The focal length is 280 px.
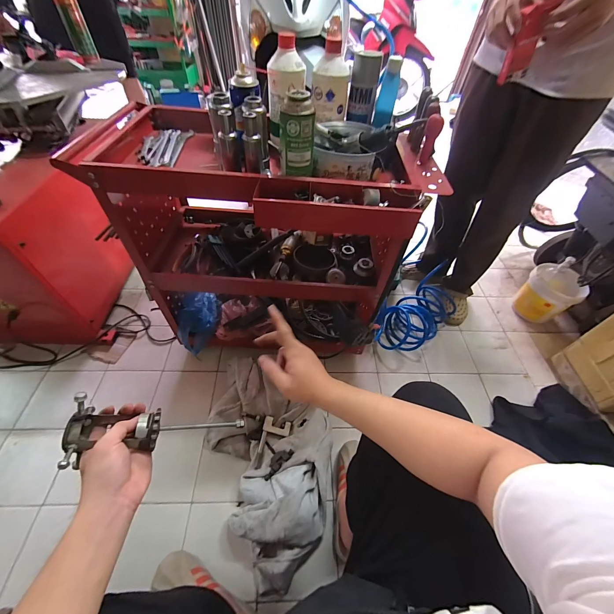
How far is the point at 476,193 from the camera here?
3.326 ft

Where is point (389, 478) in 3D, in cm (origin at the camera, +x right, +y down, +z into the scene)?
(12.7, 26.5, 43.8)

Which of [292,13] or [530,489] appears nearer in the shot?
[530,489]

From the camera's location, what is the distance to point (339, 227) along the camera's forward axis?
1.923ft

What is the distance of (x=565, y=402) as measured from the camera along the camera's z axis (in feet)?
3.32

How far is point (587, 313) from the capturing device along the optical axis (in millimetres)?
1243

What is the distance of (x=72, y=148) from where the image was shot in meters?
0.60

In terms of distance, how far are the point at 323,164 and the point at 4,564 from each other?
4.397 ft

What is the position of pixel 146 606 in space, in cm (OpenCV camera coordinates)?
(-20.6, 38.4, 36.5)

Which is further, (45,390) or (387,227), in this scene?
(45,390)

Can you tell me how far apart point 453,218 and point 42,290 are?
59.26 inches

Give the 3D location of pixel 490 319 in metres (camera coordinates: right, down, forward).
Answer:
(0.856, 0.056, 1.323)

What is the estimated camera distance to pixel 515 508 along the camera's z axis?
0.26m

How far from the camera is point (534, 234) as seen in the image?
185.5 centimetres

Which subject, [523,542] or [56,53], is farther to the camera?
[56,53]

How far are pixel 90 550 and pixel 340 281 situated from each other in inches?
28.40

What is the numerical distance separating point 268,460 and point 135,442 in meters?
0.54

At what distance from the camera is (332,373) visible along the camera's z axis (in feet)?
3.55

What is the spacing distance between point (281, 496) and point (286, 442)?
0.14 m

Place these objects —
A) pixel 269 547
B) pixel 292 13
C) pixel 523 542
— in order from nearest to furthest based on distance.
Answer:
pixel 523 542 < pixel 269 547 < pixel 292 13

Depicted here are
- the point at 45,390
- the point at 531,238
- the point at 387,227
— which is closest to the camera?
the point at 387,227

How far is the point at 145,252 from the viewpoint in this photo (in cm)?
77.1

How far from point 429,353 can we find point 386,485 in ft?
2.70
